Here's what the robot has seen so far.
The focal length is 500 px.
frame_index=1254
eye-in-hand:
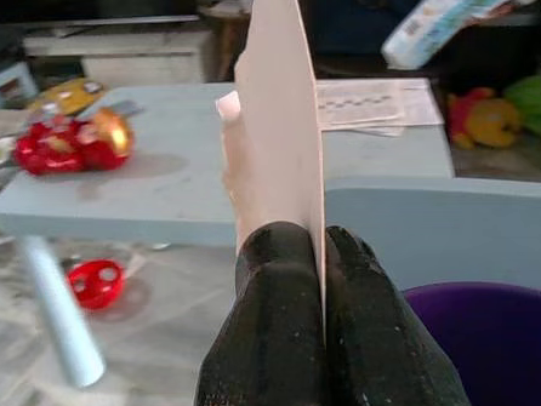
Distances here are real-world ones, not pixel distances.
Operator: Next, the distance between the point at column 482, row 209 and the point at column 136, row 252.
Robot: 110.6 centimeters
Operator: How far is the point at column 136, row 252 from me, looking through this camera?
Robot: 135.4 centimeters
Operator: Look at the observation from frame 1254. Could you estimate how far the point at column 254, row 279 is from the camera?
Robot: 7.4 centimeters
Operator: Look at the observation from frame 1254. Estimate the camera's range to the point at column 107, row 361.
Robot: 106.4 centimeters
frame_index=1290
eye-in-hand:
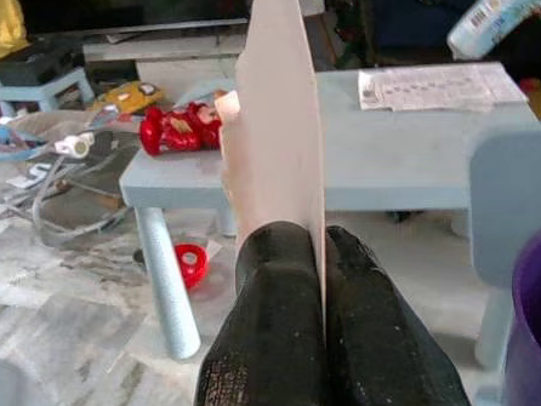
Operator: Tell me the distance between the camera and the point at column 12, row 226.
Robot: 158.3 centimeters
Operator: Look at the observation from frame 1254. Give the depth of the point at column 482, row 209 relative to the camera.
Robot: 39.7 centimeters
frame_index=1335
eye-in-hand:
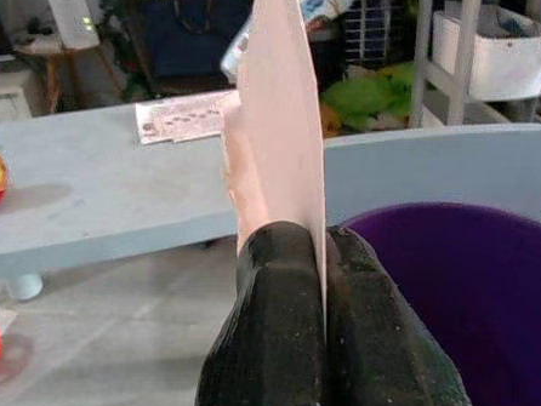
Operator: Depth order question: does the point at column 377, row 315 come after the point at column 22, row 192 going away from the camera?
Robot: nope
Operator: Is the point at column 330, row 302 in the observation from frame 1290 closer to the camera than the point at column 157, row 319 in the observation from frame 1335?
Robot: yep
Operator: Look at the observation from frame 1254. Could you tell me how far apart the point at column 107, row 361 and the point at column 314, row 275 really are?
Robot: 110.4 centimeters
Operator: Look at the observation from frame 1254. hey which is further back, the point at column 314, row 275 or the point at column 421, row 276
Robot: the point at column 421, row 276
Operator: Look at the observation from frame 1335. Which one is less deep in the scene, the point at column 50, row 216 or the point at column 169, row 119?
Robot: the point at column 50, row 216
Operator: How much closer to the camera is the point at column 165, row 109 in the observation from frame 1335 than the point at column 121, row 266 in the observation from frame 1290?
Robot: 30.9 centimeters
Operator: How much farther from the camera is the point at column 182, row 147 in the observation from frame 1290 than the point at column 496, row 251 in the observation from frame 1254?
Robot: 46.9 centimeters
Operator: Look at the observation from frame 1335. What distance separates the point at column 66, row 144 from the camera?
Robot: 95.2 centimeters
